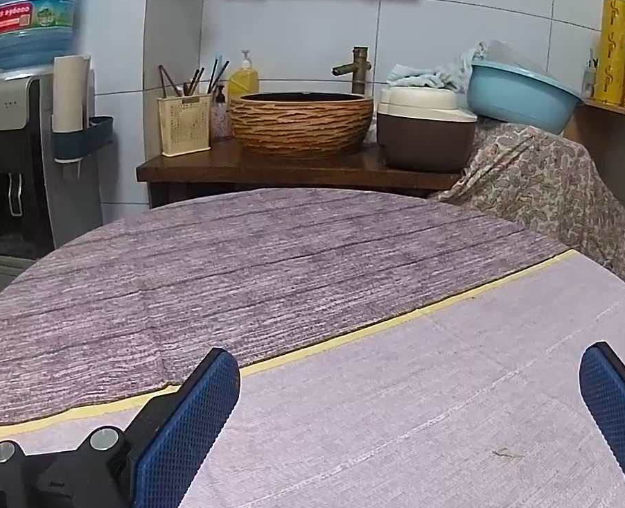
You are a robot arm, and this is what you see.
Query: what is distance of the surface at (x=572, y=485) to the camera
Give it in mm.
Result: 207 millimeters
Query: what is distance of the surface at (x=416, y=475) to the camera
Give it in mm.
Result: 237 millimeters
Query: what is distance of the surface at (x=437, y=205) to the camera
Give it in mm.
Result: 688 millimeters
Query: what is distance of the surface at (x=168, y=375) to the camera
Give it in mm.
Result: 325 millimeters
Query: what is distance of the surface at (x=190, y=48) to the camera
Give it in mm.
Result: 1196 millimeters
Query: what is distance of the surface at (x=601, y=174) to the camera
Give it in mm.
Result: 1254 millimeters
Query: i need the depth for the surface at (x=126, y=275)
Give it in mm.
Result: 469 millimeters
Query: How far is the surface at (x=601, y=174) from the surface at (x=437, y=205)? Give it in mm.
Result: 1017 millimeters
